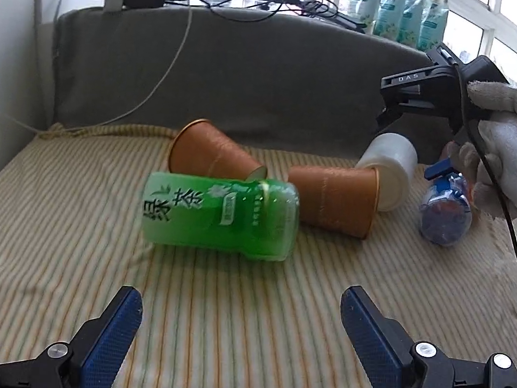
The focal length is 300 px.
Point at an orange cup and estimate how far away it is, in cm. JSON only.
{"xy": [339, 199], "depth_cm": 25.7}
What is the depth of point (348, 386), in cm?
16.2
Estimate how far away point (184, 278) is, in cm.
22.7
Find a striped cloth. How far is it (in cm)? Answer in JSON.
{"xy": [240, 379], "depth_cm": 16.4}
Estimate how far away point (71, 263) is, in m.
0.217
